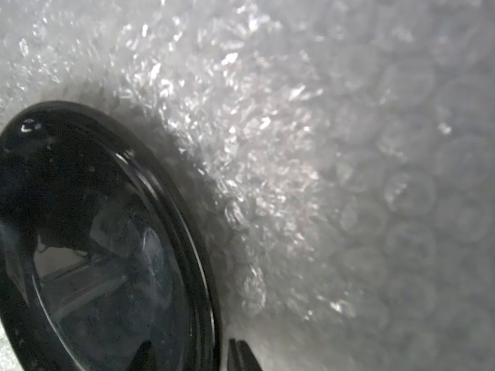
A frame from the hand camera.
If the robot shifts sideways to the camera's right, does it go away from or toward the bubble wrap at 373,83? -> toward
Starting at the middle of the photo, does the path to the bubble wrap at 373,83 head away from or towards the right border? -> towards
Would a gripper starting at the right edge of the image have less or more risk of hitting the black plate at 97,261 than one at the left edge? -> less
